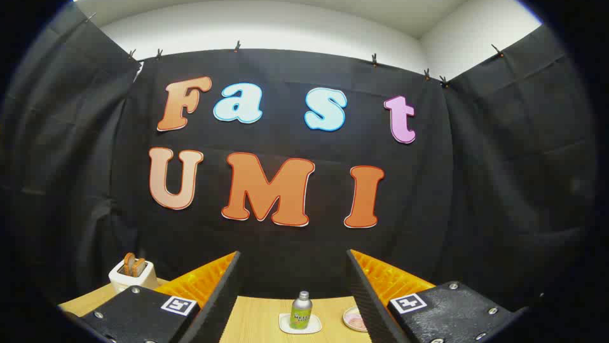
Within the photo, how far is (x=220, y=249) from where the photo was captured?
0.752 metres

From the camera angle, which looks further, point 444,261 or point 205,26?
point 205,26

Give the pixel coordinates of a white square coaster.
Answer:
(315, 324)

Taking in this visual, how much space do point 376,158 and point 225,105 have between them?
27.15 inches

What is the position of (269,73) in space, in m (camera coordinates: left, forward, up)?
(0.155, 0.837, 0.508)

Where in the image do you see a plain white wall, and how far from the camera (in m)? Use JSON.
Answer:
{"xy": [264, 26], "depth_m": 1.150}

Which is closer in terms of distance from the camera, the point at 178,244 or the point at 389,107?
the point at 178,244

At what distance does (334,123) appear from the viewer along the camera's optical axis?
0.825m

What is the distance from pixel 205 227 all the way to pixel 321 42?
1486mm

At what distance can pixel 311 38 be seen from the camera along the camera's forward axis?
1205 millimetres

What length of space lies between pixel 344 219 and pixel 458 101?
3.187 ft

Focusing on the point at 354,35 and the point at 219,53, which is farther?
the point at 354,35

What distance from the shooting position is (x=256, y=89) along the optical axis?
0.816 metres

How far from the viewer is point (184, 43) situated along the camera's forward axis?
3.360 feet

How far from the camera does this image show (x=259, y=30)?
1.138 meters

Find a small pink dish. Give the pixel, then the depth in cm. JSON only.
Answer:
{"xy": [355, 319], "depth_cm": 53.6}

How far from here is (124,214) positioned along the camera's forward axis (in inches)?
28.47

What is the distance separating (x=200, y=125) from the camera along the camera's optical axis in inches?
31.27

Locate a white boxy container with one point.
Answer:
(132, 274)

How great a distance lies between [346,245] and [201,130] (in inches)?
32.03

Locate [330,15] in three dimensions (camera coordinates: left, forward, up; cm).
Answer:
(-23.7, 125.5, 148.8)
